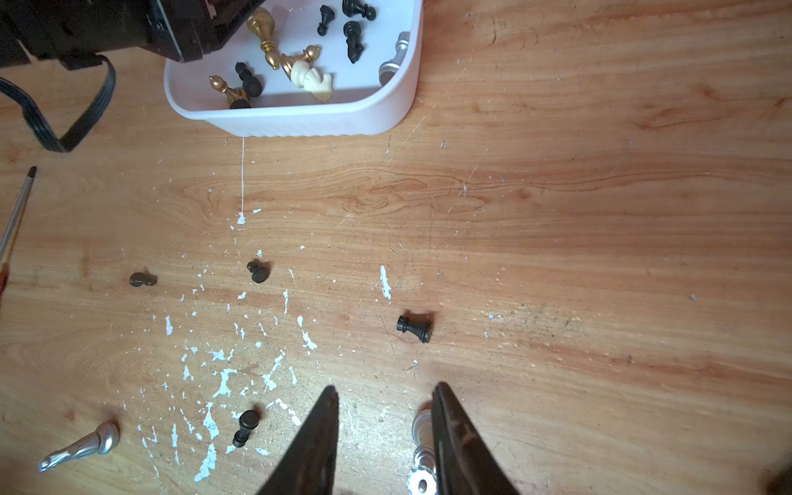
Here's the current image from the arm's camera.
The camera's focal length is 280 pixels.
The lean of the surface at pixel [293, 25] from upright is 89°.
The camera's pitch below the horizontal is 75°.
